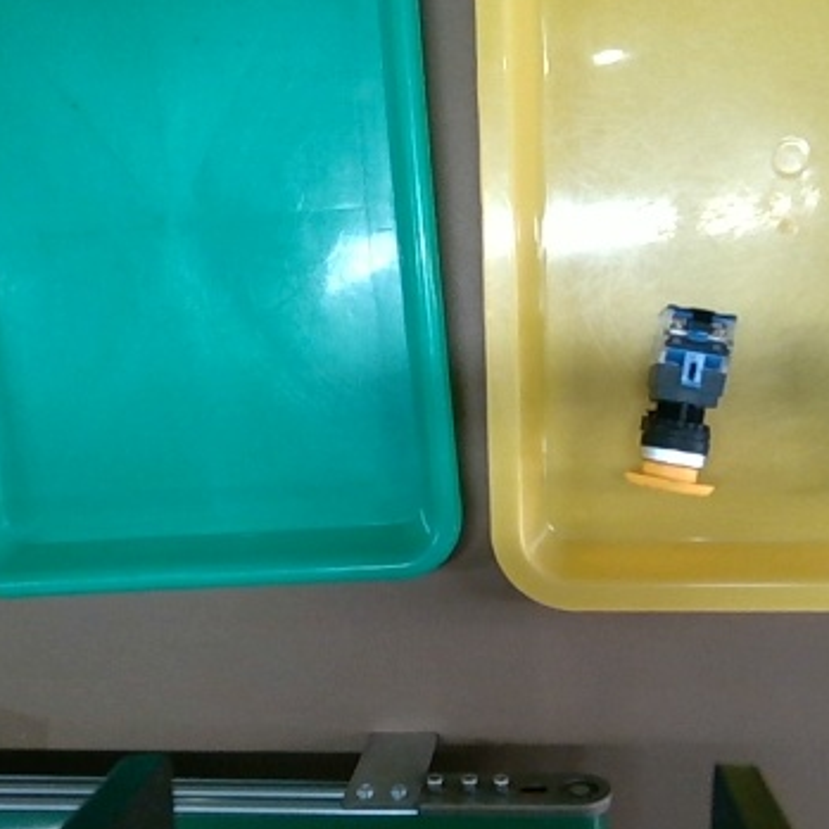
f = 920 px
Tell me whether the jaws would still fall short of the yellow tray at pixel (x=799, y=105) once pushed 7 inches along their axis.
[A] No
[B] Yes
B
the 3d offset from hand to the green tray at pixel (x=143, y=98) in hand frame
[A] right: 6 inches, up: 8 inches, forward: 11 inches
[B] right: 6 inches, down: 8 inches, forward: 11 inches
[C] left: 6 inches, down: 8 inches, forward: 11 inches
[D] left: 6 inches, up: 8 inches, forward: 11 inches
D
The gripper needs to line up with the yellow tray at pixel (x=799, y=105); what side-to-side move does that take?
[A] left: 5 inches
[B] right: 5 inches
B
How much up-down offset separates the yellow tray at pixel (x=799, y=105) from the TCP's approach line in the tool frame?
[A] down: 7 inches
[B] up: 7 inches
B
